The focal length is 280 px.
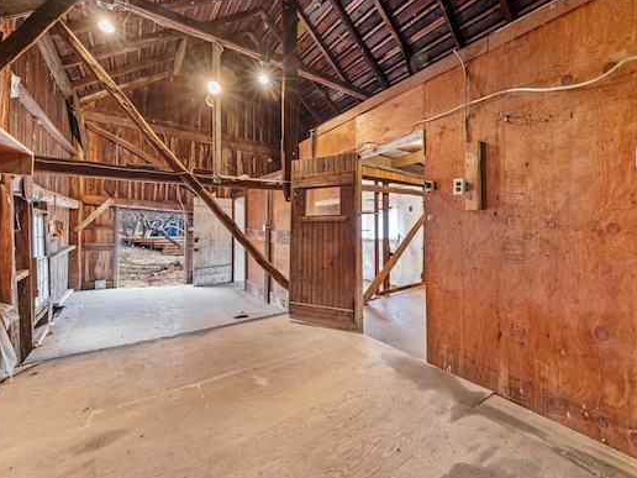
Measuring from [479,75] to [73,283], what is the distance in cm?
784

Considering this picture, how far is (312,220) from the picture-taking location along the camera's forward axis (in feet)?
11.7

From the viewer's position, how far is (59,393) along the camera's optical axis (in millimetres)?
2131

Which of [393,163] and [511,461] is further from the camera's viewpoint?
[393,163]

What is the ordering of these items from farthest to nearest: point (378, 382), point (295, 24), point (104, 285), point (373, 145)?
point (104, 285) → point (295, 24) → point (373, 145) → point (378, 382)

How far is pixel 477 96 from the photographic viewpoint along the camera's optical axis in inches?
84.3

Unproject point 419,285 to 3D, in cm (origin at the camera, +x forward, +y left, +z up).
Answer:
(616, -220, -102)

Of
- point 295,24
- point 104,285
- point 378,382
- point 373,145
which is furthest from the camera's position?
point 104,285

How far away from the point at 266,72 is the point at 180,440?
5418 millimetres

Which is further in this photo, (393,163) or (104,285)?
(104,285)

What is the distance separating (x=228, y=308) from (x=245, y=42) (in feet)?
13.6

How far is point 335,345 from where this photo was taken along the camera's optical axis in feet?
9.81

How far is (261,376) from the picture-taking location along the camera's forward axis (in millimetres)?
2379

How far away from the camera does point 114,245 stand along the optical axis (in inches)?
264

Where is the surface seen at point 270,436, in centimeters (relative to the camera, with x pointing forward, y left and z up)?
(167, 28, -115)

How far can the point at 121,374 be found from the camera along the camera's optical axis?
94.9 inches

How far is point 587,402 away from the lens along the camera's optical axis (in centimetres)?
165

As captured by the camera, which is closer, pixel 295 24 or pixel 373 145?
pixel 373 145

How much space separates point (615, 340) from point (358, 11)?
5401 millimetres

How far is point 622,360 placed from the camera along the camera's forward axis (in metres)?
1.53

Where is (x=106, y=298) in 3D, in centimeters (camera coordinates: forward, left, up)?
(542, 400, -112)

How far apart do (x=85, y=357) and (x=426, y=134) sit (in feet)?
12.5

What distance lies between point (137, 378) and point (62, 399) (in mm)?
455
